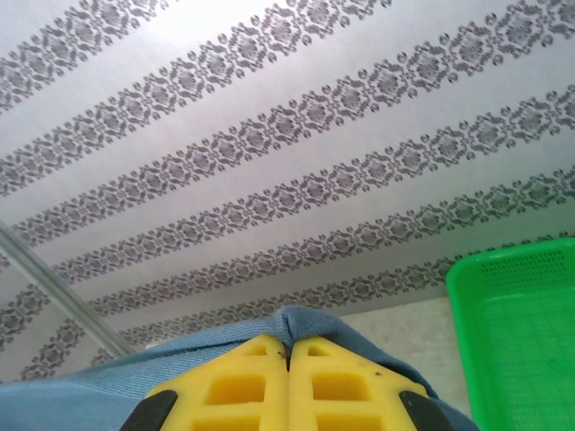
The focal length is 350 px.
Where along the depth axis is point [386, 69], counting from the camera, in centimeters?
52.7 cm
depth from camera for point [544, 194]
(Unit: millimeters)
595 mm
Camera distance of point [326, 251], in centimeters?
74.3 cm
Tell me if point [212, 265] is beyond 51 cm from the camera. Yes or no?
Yes
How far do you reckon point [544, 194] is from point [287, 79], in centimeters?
47.4 cm
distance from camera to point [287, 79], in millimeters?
560 mm
